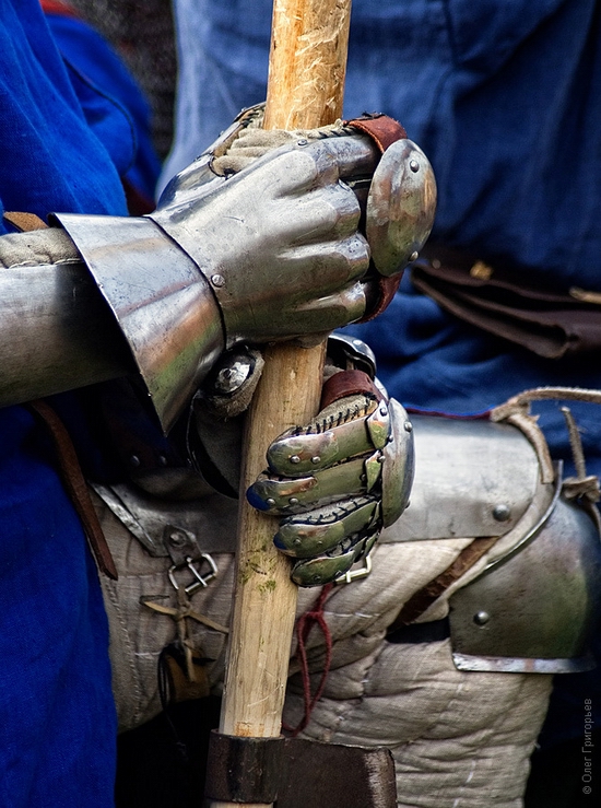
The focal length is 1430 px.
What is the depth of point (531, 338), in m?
1.052
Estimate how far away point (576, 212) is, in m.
1.081
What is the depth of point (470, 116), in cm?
108.7
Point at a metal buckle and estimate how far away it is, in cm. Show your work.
Location: (195, 572)
Edges: (171, 581), (216, 565)
Apparent span = √((216 − 171)² + (581 − 565)²) = 48 px
Real span ≈ 2.7 cm
Depth = focal length × real span / apparent span = 1430 × 2.7 / 48 = 80.4 cm
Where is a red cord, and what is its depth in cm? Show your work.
Location: (302, 656)
Edges: (295, 737), (327, 584)
Apparent span = √((327 − 295)² + (737 − 584)²) = 156 px
Real span ≈ 8.9 cm
Depth = focal length × real span / apparent span = 1430 × 8.9 / 156 = 81.6 cm
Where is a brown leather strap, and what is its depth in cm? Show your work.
Location: (75, 487)
Edges: (38, 399), (113, 578)
Apparent span = √((113 − 38)² + (578 − 399)²) = 194 px
Real span ≈ 10.4 cm
Depth = focal length × real span / apparent span = 1430 × 10.4 / 194 = 76.7 cm
